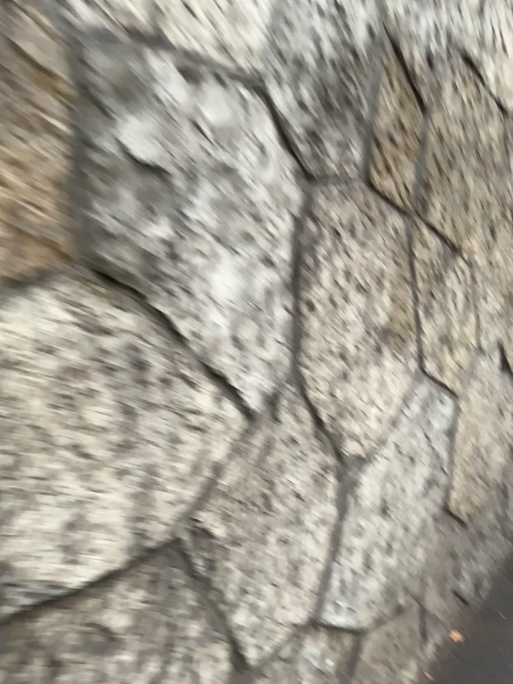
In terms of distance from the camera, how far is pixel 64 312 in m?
0.64

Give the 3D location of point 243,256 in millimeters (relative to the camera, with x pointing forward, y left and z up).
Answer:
(869, 19, 119)

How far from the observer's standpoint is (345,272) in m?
1.09

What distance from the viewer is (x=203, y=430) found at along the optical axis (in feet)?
2.75

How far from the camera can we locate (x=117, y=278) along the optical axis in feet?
2.27

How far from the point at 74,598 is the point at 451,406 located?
3.89 ft

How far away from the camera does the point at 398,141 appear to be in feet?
3.95

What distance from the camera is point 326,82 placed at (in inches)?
38.8

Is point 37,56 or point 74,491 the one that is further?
point 74,491

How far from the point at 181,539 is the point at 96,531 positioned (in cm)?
16

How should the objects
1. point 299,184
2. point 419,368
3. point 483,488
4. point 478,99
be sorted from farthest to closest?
1. point 483,488
2. point 478,99
3. point 419,368
4. point 299,184

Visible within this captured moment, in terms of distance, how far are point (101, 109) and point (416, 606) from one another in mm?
1494

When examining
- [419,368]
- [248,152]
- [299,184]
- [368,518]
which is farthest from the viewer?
[419,368]

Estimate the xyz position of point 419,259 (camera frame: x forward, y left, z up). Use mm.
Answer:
(1329, -385, 176)

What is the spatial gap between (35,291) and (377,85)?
82 centimetres

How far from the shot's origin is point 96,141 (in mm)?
651

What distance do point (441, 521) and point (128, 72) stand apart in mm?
1427

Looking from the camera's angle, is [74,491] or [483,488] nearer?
[74,491]

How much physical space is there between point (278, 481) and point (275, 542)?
114 millimetres

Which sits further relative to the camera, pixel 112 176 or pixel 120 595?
pixel 120 595

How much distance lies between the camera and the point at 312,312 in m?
1.03

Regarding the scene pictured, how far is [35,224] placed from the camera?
60 centimetres

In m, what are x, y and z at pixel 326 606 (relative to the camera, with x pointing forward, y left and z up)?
(1.20, -0.15, -0.58)
